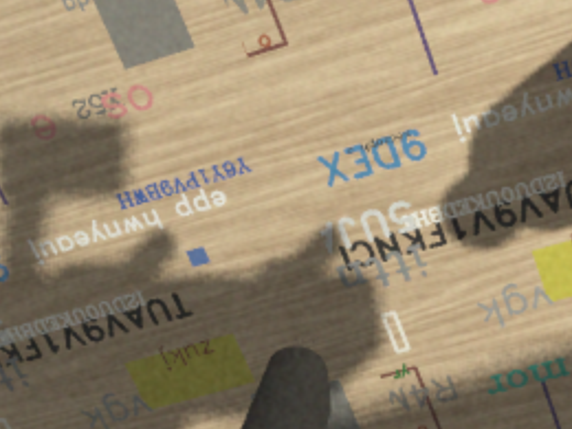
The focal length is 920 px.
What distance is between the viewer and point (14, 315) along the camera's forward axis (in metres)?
0.418

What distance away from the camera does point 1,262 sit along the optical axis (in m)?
0.409

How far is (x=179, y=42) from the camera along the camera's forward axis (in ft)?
1.159

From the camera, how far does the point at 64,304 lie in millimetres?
411

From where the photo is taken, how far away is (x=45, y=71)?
14.59 inches
